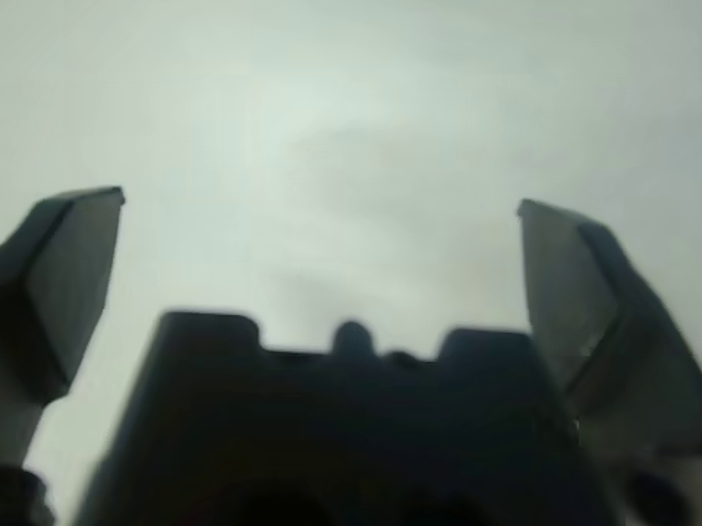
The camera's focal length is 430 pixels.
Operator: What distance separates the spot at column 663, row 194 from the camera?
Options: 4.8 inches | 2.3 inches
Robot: 4.8 inches
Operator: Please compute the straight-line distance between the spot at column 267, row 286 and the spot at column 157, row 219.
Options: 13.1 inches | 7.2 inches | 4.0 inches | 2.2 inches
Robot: 2.2 inches
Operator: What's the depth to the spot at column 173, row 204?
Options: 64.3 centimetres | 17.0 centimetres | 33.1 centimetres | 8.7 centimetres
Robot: 17.0 centimetres
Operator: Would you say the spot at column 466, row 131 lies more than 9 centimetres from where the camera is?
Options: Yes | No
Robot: Yes
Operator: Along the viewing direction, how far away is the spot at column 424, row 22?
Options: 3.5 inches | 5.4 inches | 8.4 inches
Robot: 5.4 inches
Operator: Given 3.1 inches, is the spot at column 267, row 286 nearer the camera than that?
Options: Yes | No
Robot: No
